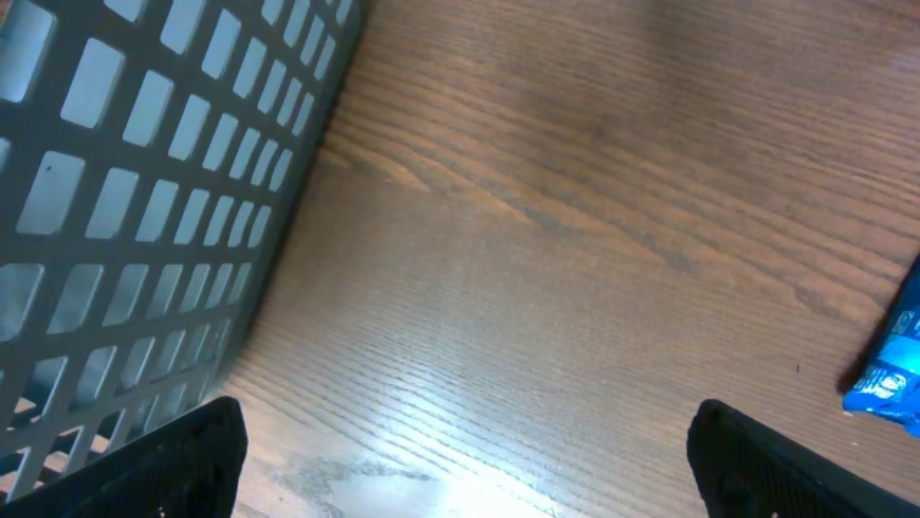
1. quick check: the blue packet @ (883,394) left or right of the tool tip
right
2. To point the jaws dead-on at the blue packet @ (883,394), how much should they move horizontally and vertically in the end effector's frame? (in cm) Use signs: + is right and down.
[24.2, 11.4]
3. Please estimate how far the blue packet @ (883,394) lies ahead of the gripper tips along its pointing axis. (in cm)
13.5
